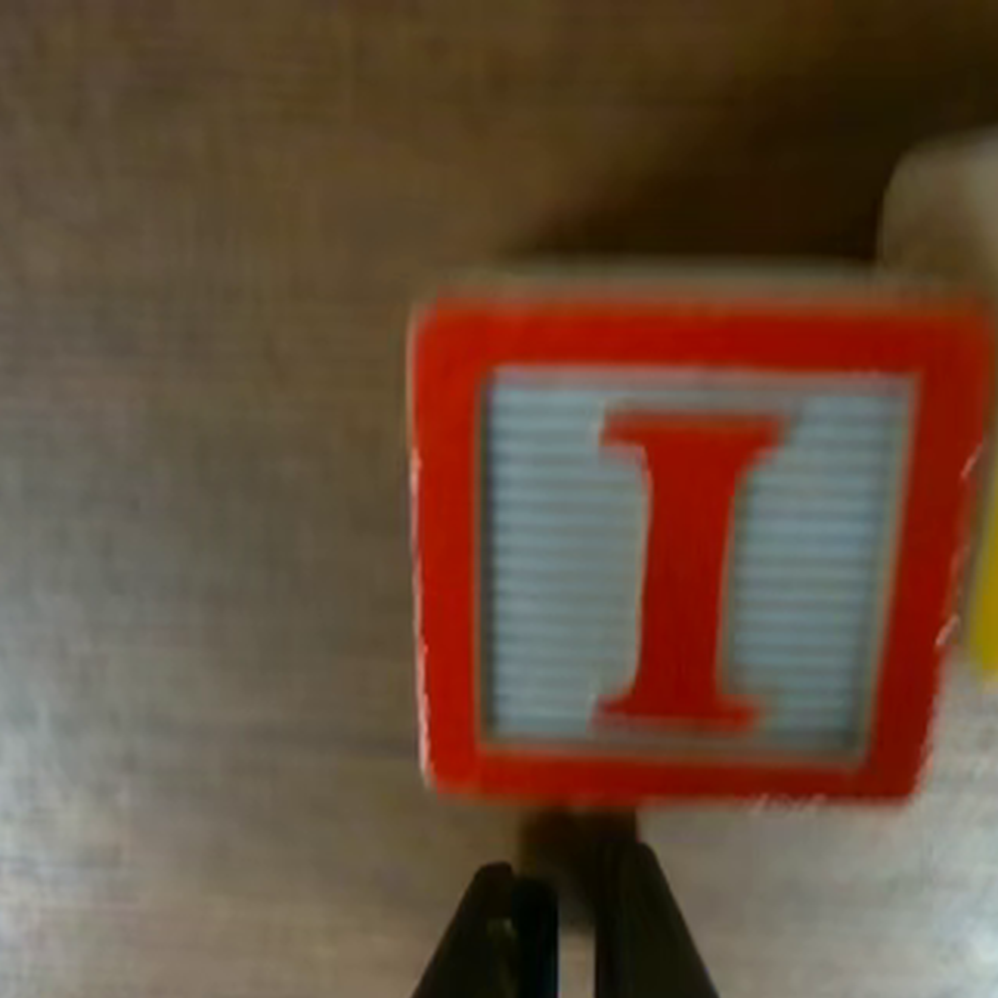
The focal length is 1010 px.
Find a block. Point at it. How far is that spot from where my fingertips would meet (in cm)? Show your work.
Where the fingertips would meet: pixel (527, 915), depth ~ 9.5 cm
Block: pixel (698, 435), depth ~ 5.6 cm
Ahead = object depth - fingertip depth = 5.6 - 9.5 = -3.9 cm
Right of the fingertips ~ 1.0 cm
Down from the fingertips ~ -4.1 cm
Straight-line distance = sqrt(ahead**2 + right**2 + down**2) = sqrt((-3.9)**2 + 1.0**2 + (-4.1)**2) = 5.7 cm
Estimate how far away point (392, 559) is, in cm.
9.1
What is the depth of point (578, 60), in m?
0.077
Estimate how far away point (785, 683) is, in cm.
6.0
